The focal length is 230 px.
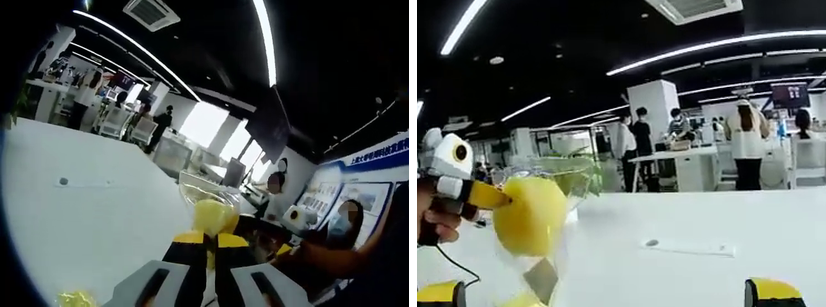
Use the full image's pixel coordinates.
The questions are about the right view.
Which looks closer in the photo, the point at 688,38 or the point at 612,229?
the point at 612,229

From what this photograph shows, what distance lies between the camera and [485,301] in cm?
40.5

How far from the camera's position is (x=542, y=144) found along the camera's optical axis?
18.524ft

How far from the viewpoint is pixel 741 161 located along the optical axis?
239.7 cm

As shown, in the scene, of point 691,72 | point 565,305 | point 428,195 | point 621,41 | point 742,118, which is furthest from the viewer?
point 691,72

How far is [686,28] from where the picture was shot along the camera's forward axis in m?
3.16

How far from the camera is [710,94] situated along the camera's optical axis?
19.190 feet

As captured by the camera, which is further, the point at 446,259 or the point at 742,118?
the point at 742,118

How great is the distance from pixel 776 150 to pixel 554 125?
509.3 cm

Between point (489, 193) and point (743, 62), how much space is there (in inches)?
224.73

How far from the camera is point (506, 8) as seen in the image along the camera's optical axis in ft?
6.83

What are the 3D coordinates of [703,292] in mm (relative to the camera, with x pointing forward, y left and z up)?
(397, -173, -276)

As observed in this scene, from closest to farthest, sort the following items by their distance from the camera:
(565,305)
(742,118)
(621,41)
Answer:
(565,305) < (742,118) < (621,41)

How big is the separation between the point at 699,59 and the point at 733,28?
60.47 inches

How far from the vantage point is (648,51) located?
391.2cm

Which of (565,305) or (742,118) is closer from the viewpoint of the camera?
(565,305)

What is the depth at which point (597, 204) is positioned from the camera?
4.157 feet

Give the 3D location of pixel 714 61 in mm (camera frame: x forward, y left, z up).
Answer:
(4541, -2010, 2024)

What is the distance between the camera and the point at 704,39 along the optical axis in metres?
3.47

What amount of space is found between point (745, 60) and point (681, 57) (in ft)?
5.08

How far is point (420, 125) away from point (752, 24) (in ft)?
22.51

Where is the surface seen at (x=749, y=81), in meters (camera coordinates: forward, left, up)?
(5.211, -3.299, 1.925)

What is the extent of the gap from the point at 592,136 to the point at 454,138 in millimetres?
5486
